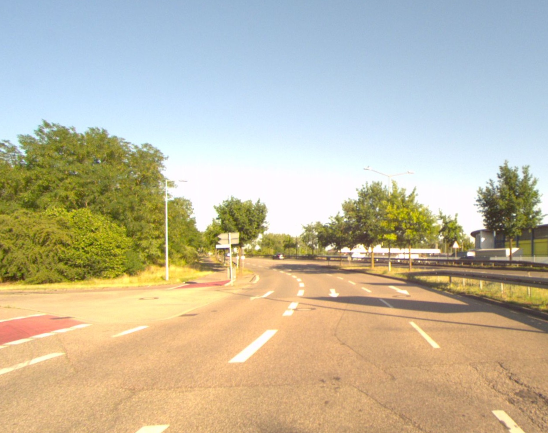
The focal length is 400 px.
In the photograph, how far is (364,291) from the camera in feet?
61.9

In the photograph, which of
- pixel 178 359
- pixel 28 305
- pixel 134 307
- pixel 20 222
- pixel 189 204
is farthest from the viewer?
pixel 189 204

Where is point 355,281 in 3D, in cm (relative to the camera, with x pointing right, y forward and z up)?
(581, 2658, -446)

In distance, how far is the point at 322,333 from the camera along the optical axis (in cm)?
917

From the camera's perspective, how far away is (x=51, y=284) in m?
32.0

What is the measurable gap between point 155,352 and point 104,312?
25.9 ft

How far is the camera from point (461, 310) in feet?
36.0

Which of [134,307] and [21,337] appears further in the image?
[134,307]

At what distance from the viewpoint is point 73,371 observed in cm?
715

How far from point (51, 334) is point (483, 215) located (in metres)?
35.0

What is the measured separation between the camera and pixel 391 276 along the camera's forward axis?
2766 cm

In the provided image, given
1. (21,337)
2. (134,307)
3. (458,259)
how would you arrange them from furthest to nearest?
(458,259), (134,307), (21,337)

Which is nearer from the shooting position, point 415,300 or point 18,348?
point 18,348

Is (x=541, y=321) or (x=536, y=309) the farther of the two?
(x=536, y=309)

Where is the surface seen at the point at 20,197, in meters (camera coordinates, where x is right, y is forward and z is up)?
(-24.34, 48.39, 1.41)

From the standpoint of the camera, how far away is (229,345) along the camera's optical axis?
8530 millimetres

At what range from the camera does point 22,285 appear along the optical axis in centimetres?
3220

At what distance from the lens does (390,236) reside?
106 ft

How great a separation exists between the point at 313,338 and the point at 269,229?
120ft

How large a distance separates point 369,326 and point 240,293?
12333 mm

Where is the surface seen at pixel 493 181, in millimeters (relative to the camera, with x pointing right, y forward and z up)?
(21409, 35236, 3697)

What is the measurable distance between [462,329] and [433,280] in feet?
46.3

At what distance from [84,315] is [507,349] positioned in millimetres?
13394
